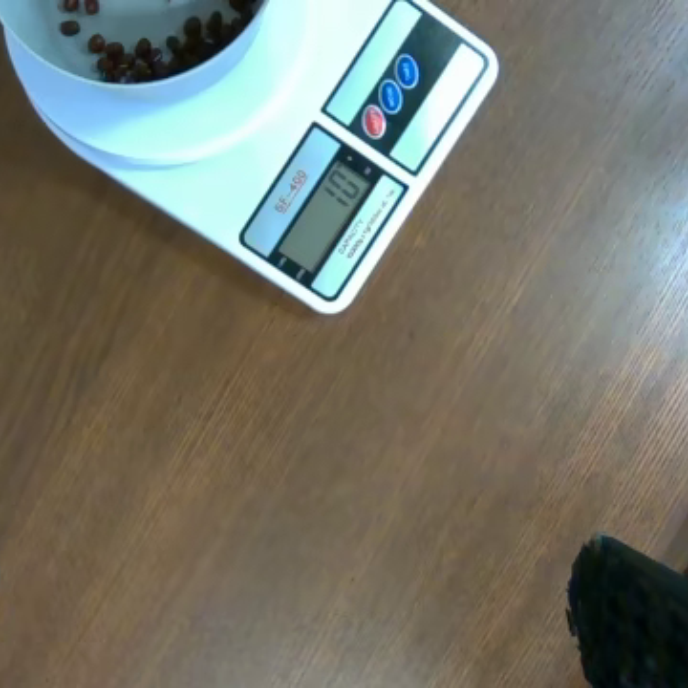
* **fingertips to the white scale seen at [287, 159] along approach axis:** 23.3cm
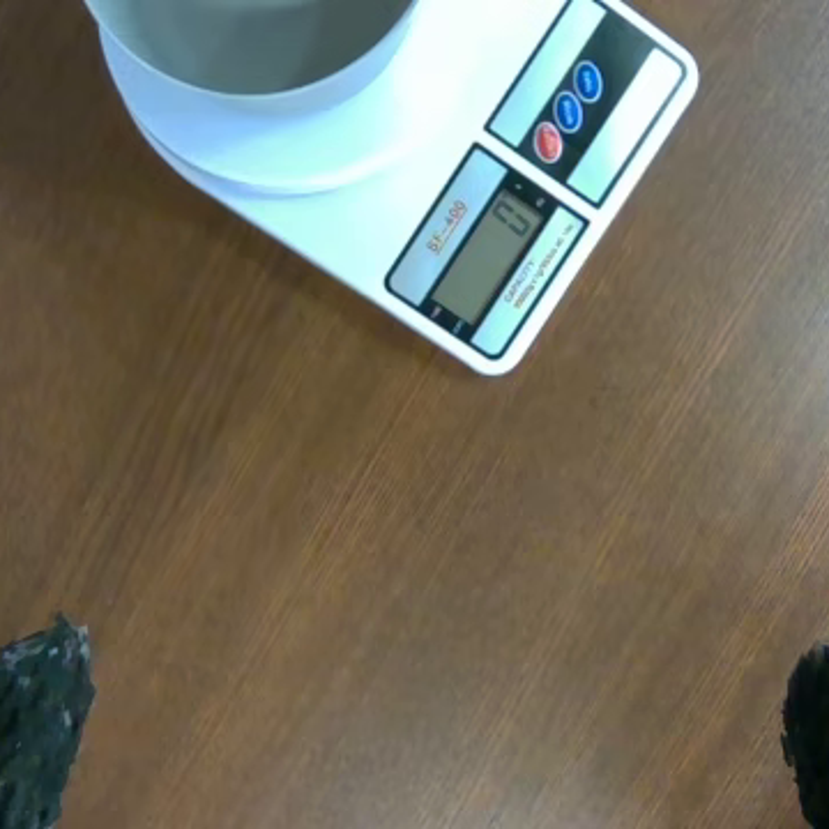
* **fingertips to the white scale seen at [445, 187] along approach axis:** 23.1cm
